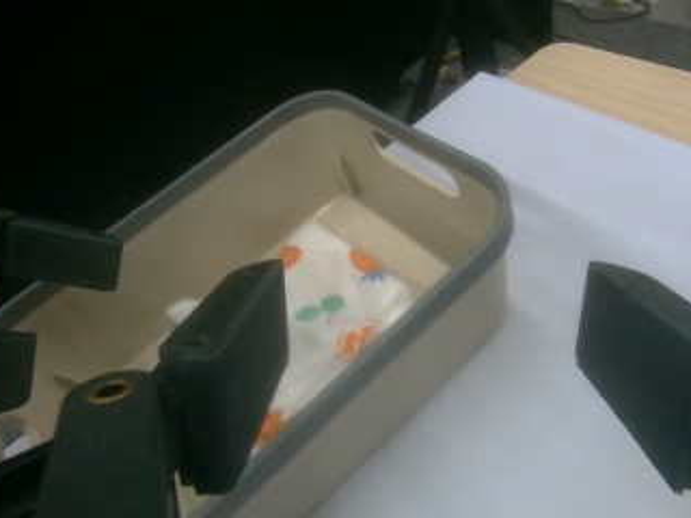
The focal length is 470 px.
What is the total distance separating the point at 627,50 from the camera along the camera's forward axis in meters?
1.355

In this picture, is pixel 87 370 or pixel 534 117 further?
pixel 534 117

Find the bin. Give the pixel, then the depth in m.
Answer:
(473, 253), 0.196 m

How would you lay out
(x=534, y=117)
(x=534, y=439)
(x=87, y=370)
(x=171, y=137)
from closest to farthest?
(x=534, y=439) → (x=87, y=370) → (x=534, y=117) → (x=171, y=137)

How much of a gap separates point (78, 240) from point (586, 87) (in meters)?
0.395

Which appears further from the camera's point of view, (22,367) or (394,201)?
(394,201)

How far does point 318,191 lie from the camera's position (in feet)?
1.207

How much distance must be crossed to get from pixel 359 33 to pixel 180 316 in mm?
1171

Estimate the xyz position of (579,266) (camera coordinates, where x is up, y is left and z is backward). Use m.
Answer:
(-0.005, -0.141, -0.270)

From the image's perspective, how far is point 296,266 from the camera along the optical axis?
0.332 m

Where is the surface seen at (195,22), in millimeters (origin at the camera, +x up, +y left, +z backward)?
(481, 302, -982)

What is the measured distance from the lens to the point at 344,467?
0.234 meters

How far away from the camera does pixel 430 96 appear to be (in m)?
1.412

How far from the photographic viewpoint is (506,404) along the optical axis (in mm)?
239

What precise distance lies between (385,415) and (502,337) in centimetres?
8.3

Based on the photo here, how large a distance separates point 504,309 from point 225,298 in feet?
0.714

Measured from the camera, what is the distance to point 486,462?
0.742ft

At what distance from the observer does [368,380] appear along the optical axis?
190mm
